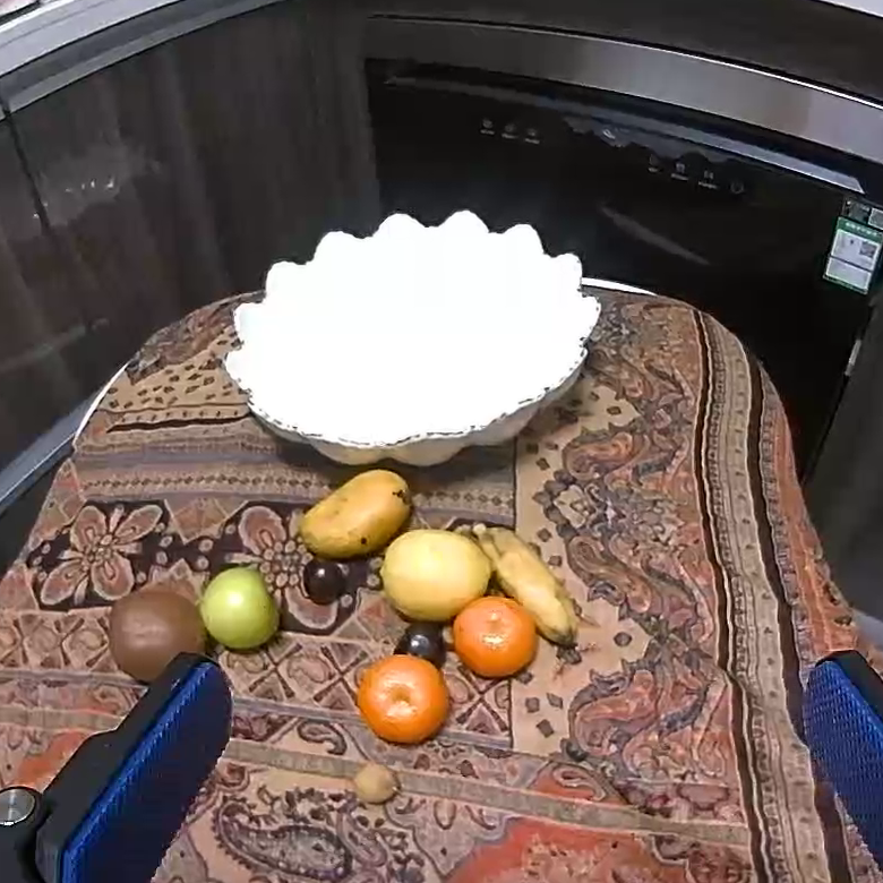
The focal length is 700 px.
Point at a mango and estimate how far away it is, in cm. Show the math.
Position in the image: (356, 511)
Opposite edges: (313, 555), (406, 482)
Size in the image = sqrt((406 - 313)^2 + (555 - 482)^2) = 118 px
Actual size ≈ 7.6 cm
Depth = focal length * actual size / size in the image = 700 * 7.6 / 118 = 45.1 cm
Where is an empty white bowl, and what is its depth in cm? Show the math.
Position in the image: (410, 335)
Opposite edges: (240, 391), (583, 288)
Size in the image = sqrt((583 - 240)^2 + (391 - 288)^2) = 358 px
Actual size ≈ 27.8 cm
Depth = focal length * actual size / size in the image = 700 * 27.8 / 358 = 54.4 cm
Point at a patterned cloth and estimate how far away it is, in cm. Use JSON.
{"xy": [597, 816], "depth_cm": 32.1}
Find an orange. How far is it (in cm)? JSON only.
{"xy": [403, 697], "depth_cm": 34.2}
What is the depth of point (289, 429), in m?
0.452
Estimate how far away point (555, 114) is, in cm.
63.1
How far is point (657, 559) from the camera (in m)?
0.438
